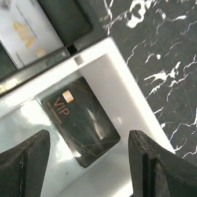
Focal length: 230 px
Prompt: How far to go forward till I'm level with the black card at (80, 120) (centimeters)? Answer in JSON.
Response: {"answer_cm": 6.8}

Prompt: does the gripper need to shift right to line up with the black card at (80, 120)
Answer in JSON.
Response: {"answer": false}

